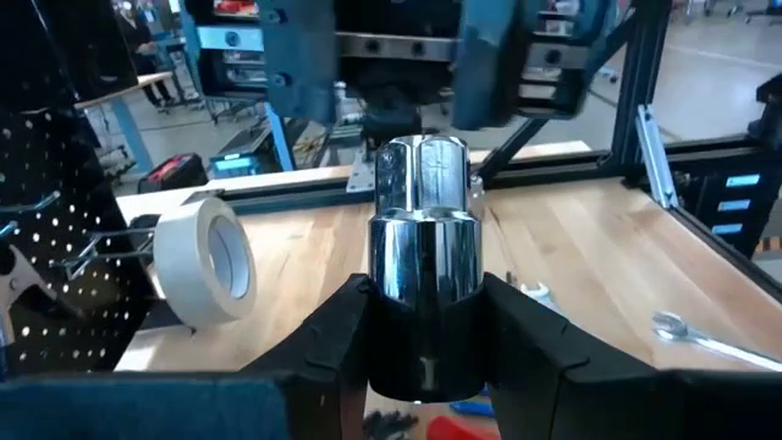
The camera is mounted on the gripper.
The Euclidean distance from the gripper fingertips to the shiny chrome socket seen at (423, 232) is 3.2 centimetres.
